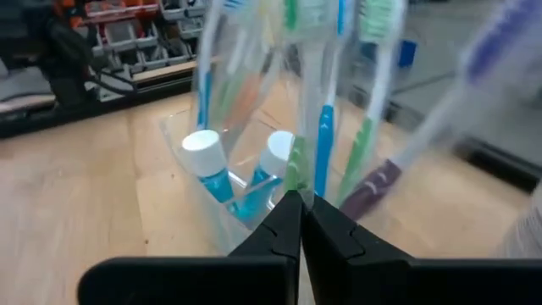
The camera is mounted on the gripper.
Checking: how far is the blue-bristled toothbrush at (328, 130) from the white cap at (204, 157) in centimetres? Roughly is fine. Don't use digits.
Seven centimetres

